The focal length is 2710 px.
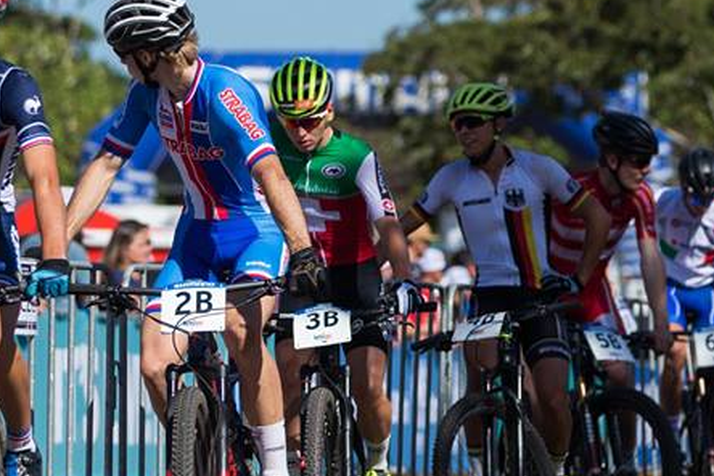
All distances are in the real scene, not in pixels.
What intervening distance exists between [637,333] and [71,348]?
10.1ft

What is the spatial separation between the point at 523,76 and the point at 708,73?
3.11 metres

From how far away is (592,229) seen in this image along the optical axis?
1247 centimetres

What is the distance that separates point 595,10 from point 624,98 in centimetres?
170

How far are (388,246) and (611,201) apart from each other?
2719 millimetres

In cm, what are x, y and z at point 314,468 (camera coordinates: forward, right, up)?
(1008, -16, -86)

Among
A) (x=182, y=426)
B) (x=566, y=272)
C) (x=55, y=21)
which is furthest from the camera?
(x=55, y=21)

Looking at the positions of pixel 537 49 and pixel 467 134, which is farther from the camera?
pixel 537 49

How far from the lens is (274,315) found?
34.7ft

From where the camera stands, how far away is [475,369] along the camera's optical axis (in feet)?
39.4

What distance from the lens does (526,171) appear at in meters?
12.2

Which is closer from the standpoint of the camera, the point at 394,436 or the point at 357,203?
the point at 357,203

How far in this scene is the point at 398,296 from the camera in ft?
34.7

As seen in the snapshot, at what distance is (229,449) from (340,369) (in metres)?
1.27

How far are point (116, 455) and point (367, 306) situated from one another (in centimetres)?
376

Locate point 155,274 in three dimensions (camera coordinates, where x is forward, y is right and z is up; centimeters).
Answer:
(1324, -98, -18)

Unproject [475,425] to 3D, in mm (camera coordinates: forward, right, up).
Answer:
(11527, 504, -799)

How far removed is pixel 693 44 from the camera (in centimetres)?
4539

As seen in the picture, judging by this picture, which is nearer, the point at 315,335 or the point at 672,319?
the point at 315,335

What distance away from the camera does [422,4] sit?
157 feet

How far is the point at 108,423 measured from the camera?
10.3 meters

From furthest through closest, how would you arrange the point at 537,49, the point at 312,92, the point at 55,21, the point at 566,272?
1. the point at 55,21
2. the point at 537,49
3. the point at 566,272
4. the point at 312,92

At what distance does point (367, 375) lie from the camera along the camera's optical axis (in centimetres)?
1090
